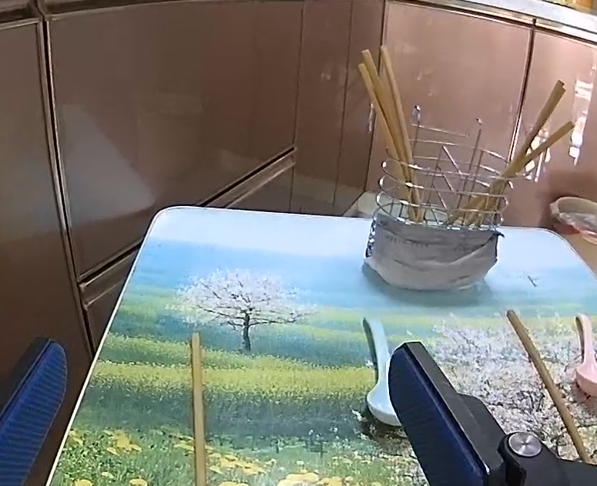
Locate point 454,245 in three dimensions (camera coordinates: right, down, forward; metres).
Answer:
(0.162, 0.004, 0.471)

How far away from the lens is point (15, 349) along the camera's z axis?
1.436 feet

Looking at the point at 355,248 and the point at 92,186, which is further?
the point at 355,248

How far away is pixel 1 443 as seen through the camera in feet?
0.231

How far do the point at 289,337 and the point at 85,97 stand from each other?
1.025 ft

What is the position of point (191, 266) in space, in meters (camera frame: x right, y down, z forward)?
(-0.114, 0.026, 0.500)

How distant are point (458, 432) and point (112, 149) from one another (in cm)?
49.3

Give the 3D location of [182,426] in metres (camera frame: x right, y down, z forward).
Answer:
(-0.082, 0.138, 0.327)

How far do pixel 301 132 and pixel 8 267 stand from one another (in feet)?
2.201

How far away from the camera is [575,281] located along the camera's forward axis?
1.793 feet

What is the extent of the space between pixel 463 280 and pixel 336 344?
0.167m

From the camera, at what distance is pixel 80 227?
1.590 ft

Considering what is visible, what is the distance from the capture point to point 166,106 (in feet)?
1.816

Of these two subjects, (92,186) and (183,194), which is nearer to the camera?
(92,186)

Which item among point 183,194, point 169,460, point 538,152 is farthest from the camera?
point 183,194

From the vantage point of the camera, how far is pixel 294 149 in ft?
3.112

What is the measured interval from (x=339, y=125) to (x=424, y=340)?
0.816m

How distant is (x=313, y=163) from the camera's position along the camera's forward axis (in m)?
1.069

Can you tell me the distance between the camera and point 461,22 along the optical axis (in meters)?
1.200

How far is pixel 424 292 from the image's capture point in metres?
0.506

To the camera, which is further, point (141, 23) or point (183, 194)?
point (183, 194)

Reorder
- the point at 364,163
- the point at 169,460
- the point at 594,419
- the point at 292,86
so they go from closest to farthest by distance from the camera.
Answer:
the point at 169,460 < the point at 594,419 < the point at 292,86 < the point at 364,163

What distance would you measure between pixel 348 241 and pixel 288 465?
32.1cm
